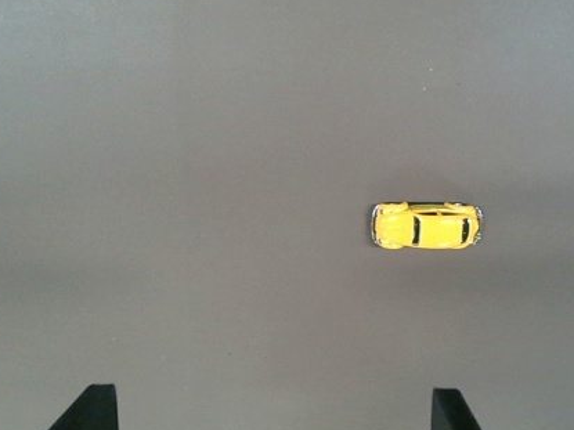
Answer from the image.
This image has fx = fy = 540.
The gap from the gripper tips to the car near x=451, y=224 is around 39.4 centimetres.
